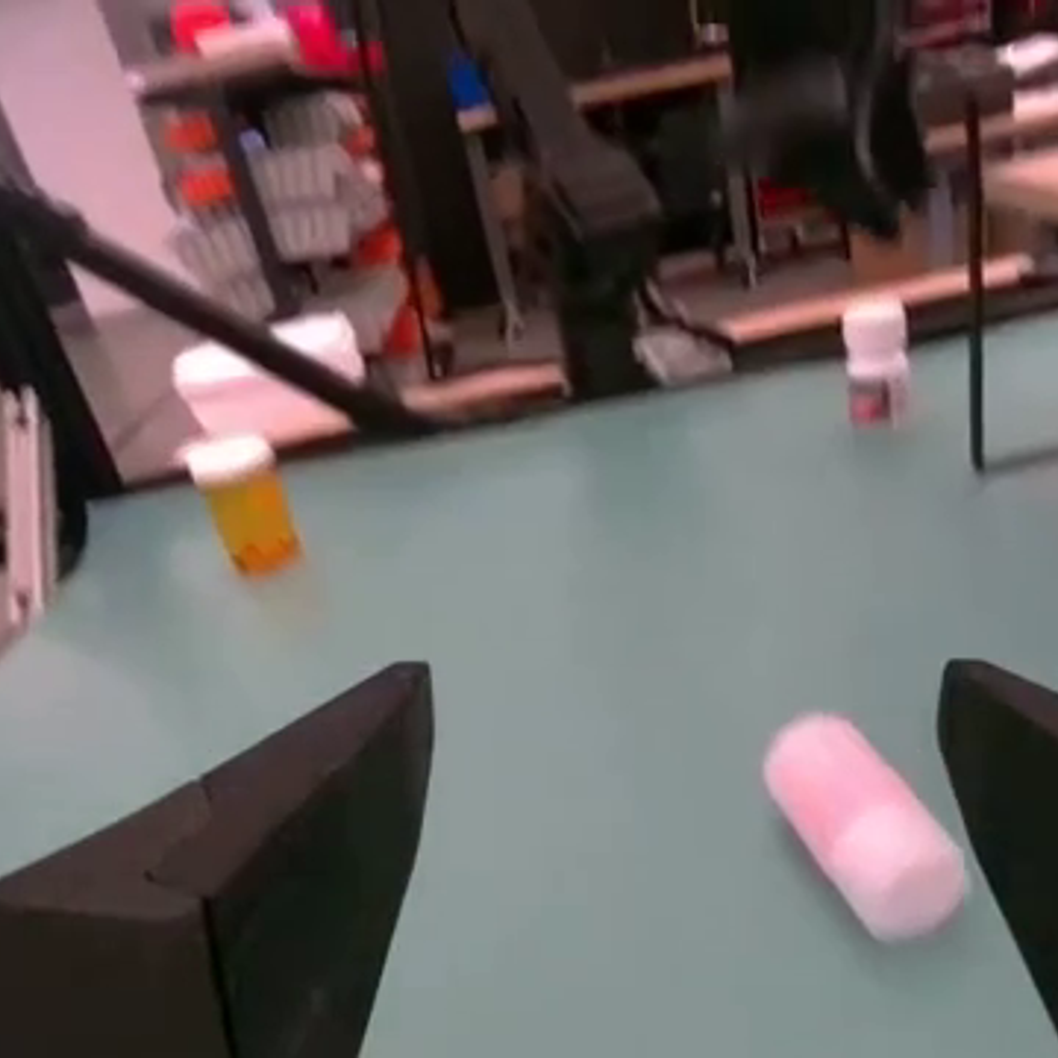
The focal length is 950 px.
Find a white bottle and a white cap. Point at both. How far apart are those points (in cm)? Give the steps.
White bottle: pixel (877, 312), depth ~ 52.2 cm
White cap: pixel (897, 868), depth ~ 23.8 cm
Gap across the image ~ 22.1 cm
Depth gap = 52.2 - 23.8 = 28.4 cm
Total distance = sqrt(gap across the image**2 + depth gap**2) = sqrt(22.1**2 + 28.4**2) = 36.0 cm
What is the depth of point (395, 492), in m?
0.60
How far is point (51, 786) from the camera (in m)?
0.38
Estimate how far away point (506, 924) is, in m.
0.28
